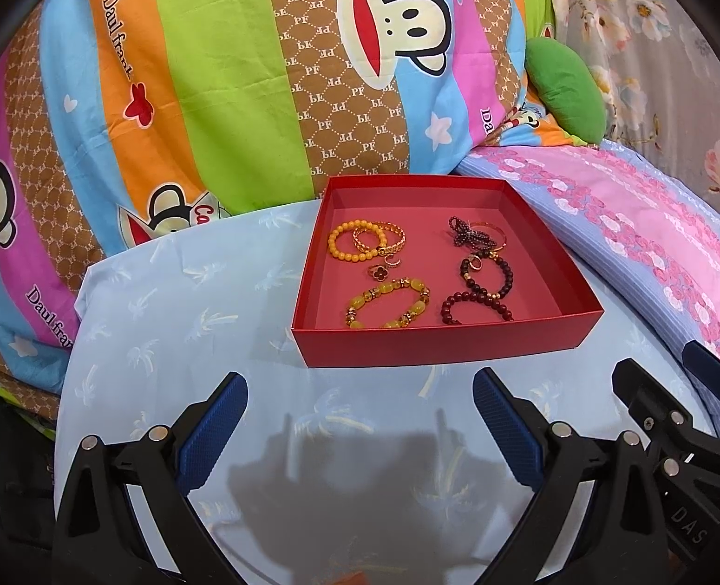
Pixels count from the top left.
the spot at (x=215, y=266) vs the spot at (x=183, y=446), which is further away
the spot at (x=215, y=266)
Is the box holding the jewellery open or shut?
The box is open.
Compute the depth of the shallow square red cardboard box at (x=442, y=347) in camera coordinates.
189mm
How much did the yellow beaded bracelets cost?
Can't tell from the photo.
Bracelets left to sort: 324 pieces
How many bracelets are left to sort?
There are 324 pieces left to sort.
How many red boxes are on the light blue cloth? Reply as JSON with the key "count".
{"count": 1}
